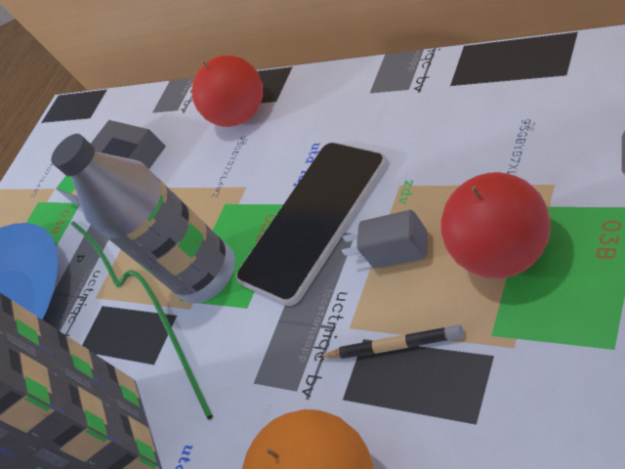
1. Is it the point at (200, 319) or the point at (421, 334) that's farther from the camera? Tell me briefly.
The point at (200, 319), I'd say.
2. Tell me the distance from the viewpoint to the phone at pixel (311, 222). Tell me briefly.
About 25.4 inches.
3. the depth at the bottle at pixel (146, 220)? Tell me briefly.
It's 23.3 inches away.
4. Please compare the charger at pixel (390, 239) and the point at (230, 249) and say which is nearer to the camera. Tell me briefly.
the charger at pixel (390, 239)
